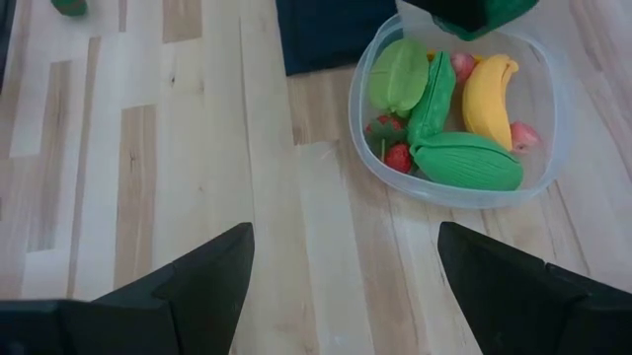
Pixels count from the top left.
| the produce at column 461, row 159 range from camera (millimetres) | 239 |
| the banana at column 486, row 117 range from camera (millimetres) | 270 |
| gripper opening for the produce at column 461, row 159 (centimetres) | 4.0 |
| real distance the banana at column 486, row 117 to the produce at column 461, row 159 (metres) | 0.060 |
